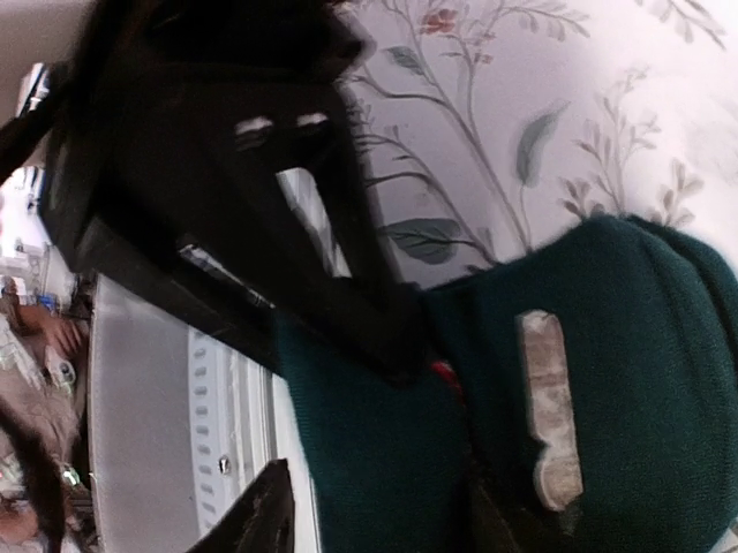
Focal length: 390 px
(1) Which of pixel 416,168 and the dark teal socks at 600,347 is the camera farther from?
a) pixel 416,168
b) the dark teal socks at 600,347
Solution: a)
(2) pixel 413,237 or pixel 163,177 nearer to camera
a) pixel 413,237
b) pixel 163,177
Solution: b)
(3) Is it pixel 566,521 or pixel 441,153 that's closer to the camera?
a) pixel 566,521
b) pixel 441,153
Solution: a)
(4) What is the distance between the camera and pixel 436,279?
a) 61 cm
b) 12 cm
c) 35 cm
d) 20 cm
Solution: b)
